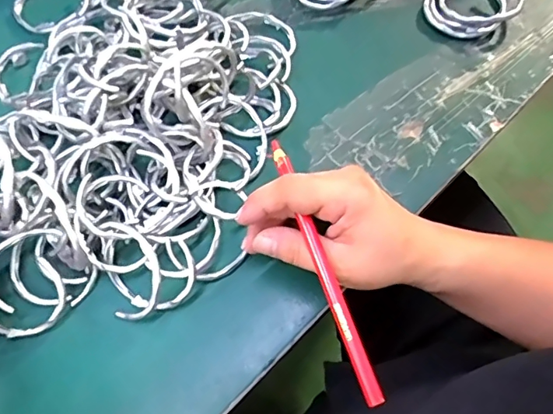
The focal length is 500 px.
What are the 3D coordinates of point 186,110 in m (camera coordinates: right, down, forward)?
(-0.059, -0.064, 0.330)

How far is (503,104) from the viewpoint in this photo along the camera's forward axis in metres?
0.392

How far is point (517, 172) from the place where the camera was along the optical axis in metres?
1.200

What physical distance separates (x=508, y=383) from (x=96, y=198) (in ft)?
0.927

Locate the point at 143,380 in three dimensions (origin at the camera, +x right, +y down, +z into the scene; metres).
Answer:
(-0.086, 0.112, 0.323)

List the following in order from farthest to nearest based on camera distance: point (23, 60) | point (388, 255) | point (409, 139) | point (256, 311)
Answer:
point (23, 60)
point (409, 139)
point (256, 311)
point (388, 255)

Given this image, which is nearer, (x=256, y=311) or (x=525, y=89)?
(x=256, y=311)

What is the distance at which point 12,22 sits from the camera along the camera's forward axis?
438 millimetres

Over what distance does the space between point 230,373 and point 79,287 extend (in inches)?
4.69

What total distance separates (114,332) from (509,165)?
3.664 feet

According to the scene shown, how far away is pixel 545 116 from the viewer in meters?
1.179

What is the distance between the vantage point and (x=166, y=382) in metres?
0.323

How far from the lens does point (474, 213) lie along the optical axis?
53.7cm

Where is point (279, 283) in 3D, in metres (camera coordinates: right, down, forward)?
(0.002, 0.053, 0.343)

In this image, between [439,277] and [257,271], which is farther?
[257,271]

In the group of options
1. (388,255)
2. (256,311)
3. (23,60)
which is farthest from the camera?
(23,60)

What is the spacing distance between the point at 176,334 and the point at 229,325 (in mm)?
35

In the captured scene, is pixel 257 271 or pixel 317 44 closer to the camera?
pixel 257 271

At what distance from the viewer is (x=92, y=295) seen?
1.120 feet

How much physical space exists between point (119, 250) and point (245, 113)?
138mm

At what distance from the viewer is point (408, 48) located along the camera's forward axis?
0.420m

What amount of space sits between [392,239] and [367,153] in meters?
0.108

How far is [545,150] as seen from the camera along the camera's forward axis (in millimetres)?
1186
